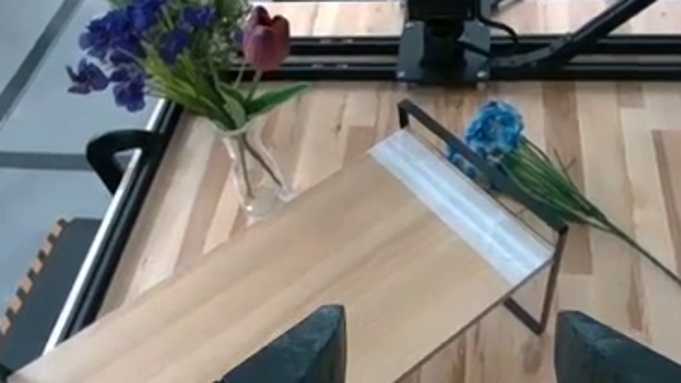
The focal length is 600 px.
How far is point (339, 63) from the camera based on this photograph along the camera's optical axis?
872 millimetres

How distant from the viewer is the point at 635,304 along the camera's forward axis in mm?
583

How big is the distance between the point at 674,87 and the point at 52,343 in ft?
2.651

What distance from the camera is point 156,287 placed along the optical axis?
513 millimetres

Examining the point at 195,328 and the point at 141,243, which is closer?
the point at 195,328

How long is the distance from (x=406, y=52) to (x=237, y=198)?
30.9 centimetres

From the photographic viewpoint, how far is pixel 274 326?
0.471 m

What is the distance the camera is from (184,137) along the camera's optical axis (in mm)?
842

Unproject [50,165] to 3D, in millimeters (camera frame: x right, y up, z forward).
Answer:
(-953, 81, 2107)

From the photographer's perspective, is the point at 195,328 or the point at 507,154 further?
the point at 507,154

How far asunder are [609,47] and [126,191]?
663 mm

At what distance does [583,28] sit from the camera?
0.744m

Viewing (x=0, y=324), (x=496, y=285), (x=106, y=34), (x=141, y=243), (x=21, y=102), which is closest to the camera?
(x=496, y=285)

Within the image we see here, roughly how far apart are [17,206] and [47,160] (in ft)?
0.645

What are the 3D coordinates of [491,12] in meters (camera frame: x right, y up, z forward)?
(0.229, 0.270, 0.903)

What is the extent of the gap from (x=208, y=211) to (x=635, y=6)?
573 millimetres

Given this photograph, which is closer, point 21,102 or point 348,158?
point 348,158

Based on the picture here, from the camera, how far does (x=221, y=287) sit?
0.502 m

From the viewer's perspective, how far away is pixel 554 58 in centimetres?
77.9

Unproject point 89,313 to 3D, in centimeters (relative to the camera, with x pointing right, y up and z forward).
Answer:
(-27.3, -13.5, 68.0)

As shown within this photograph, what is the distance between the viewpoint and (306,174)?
768 millimetres

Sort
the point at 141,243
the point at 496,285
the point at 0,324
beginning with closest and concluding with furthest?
the point at 496,285
the point at 141,243
the point at 0,324

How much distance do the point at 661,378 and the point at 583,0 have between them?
0.941 m
